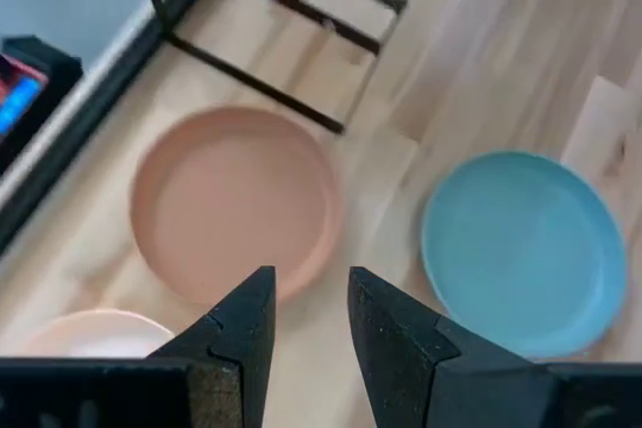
If the end effector travels 9.5 cm straight along where it's pointed, does it stop short of the teal plate near (x=523, y=251)? True or false?
true
In this image, how far are the gripper's fingertips from the terracotta plate near (x=235, y=192) (cm)? Round it.
about 26 cm
Please say whether the teal plate near (x=523, y=251) lies to the right of the robot's hand. True or false?
true
